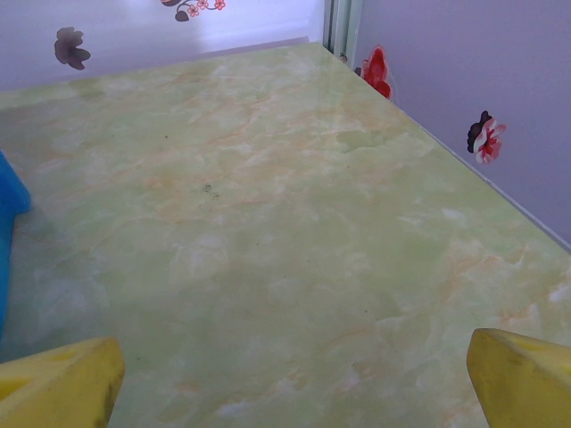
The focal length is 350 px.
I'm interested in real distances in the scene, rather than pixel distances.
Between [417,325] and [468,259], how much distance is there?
0.188 feet

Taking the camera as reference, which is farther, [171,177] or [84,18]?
[84,18]

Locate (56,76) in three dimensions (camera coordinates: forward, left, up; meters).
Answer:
(0.373, 0.251, 0.150)

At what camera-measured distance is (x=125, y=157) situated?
0.27m

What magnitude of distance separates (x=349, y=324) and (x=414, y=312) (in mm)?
35

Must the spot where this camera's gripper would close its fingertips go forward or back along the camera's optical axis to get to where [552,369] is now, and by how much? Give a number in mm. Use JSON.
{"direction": "back", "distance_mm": 26}

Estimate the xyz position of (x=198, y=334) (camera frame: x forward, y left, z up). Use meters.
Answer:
(0.171, 0.044, -0.059)

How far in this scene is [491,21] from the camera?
0.919ft

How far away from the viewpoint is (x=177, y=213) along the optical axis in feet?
0.75

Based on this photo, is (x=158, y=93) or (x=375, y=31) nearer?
(x=158, y=93)

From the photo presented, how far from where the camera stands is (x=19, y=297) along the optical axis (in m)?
0.18

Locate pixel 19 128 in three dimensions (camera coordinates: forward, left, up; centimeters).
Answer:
(29.8, 23.3, 7.4)

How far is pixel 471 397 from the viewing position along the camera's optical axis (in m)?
0.15

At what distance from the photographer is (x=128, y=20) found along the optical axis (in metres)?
0.37

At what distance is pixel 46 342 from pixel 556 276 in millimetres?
272

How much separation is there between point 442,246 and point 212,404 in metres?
0.15

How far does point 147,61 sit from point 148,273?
303 mm

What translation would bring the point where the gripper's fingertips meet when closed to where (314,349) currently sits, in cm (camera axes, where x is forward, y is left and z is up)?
(7.3, -1.1, -2.8)

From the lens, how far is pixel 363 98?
0.33m

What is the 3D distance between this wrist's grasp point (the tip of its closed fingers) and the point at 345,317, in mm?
90

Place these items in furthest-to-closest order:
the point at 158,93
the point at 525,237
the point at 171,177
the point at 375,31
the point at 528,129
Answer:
the point at 375,31, the point at 158,93, the point at 528,129, the point at 171,177, the point at 525,237

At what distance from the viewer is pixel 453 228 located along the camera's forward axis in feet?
0.72

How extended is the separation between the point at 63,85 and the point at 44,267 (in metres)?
0.24

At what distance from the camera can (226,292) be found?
0.614ft

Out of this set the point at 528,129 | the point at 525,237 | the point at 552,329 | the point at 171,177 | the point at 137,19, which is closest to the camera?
the point at 552,329

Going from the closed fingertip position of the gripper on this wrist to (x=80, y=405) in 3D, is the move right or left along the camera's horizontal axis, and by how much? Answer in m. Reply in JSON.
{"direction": "left", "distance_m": 0.048}
